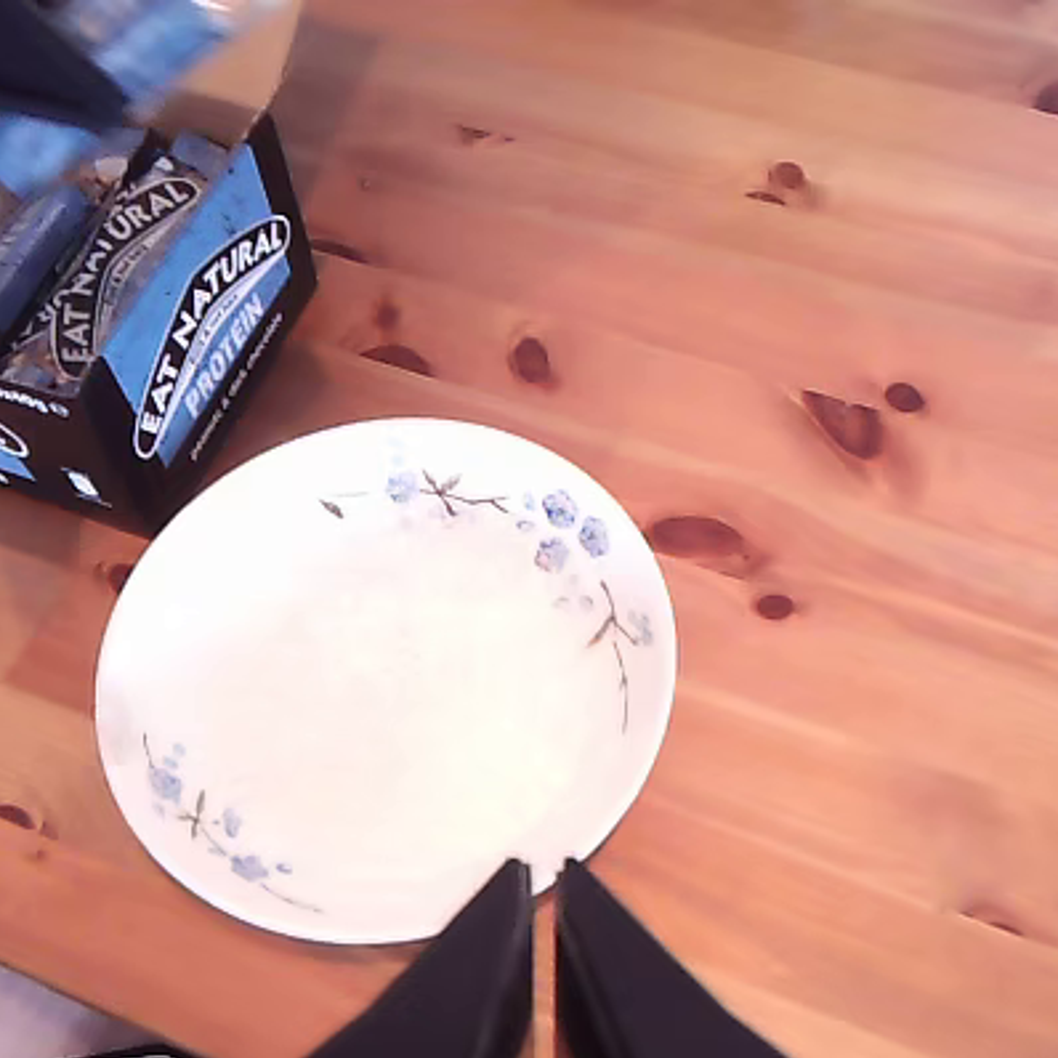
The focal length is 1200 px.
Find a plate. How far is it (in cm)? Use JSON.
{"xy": [389, 657], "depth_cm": 43.4}
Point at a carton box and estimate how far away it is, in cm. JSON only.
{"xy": [118, 450], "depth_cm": 42.5}
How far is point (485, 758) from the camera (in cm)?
41.4
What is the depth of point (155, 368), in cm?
42.9
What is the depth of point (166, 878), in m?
0.41
